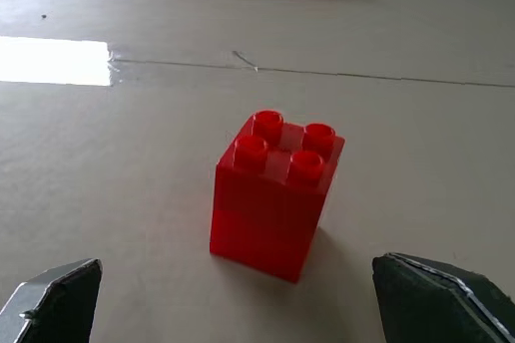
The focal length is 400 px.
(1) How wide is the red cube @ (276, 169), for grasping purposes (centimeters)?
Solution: roughly 3.3 centimeters
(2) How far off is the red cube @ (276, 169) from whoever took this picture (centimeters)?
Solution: roughly 11.7 centimeters
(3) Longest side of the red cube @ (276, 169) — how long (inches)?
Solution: roughly 2.0 inches
